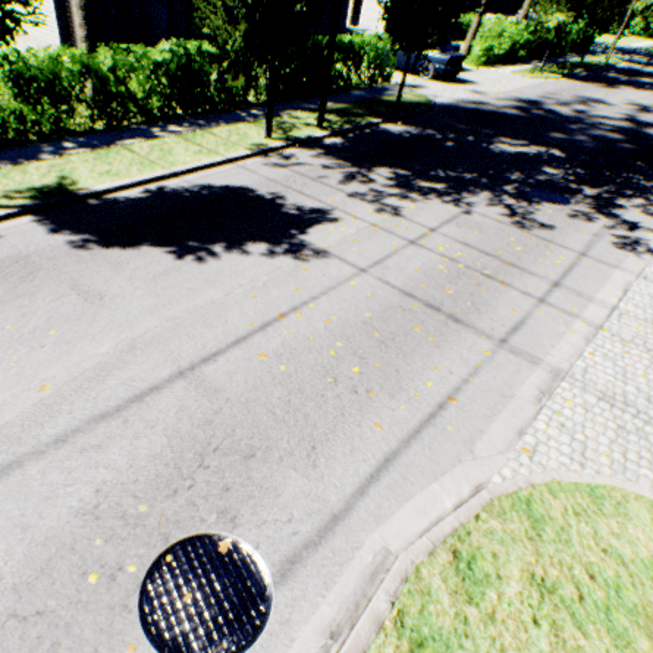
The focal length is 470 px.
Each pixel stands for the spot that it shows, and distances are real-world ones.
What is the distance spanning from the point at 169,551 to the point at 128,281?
15.5ft

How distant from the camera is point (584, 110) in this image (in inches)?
938

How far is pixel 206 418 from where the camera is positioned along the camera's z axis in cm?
542

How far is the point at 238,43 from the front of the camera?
1199 cm

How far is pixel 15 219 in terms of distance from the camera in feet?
27.6

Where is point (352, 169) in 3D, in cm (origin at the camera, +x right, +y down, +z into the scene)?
(61, -414, 1316)

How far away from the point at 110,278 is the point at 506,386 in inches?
246

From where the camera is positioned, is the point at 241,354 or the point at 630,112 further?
the point at 630,112

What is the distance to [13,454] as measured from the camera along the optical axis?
4.54m

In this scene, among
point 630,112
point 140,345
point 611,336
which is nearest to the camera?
point 140,345

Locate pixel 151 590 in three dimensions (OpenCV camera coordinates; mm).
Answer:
(-1522, 2294, 3750)

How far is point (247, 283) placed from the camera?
7.86m

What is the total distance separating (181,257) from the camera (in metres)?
8.22

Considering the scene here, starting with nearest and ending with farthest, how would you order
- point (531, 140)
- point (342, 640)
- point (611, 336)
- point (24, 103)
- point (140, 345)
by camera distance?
point (342, 640) < point (140, 345) < point (611, 336) < point (24, 103) < point (531, 140)

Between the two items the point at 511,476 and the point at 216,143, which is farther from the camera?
the point at 216,143

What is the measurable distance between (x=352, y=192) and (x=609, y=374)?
272 inches

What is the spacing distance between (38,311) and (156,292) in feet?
5.58

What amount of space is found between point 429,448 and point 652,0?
1801 inches

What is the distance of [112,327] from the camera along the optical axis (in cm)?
642

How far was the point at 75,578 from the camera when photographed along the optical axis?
3699 mm

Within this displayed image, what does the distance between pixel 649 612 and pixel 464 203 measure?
9.68 m

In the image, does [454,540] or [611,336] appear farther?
[611,336]

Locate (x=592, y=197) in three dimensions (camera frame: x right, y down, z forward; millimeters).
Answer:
(7117, -3425, 13986)
